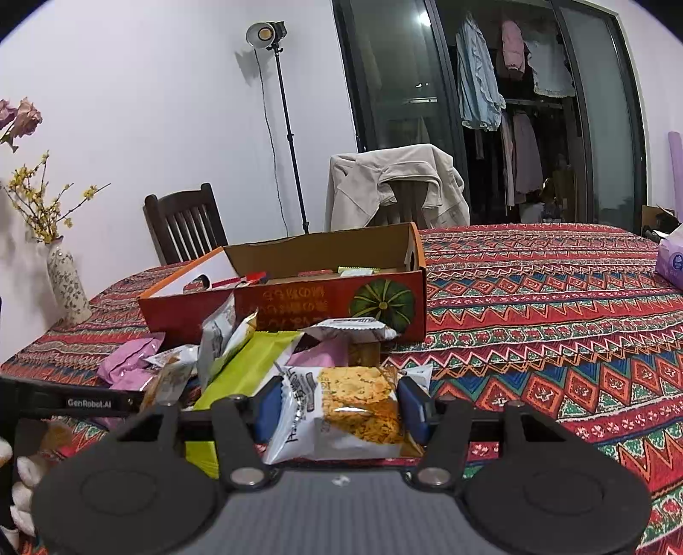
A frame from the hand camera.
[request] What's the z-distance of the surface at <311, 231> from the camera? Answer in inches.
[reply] 75.7
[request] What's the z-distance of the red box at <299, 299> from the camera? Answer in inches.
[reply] 11.2
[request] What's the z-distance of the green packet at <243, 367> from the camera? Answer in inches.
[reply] 8.6
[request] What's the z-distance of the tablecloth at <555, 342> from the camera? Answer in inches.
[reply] 9.6
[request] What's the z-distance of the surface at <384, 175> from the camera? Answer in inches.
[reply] 44.9
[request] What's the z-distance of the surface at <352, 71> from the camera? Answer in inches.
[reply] 63.3
